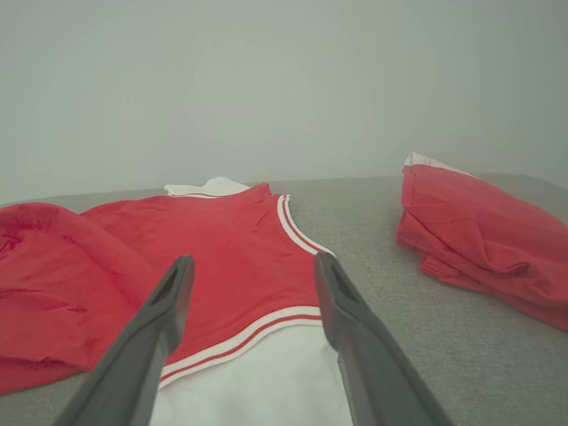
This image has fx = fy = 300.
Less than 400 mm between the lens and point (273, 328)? yes
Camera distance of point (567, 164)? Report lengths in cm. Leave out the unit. 65.0
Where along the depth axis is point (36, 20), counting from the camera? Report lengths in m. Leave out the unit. 0.580
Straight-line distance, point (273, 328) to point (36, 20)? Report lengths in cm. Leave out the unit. 79.6
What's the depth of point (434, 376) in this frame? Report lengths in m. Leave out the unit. 0.203
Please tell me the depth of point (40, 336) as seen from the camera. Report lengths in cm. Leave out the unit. 20.7
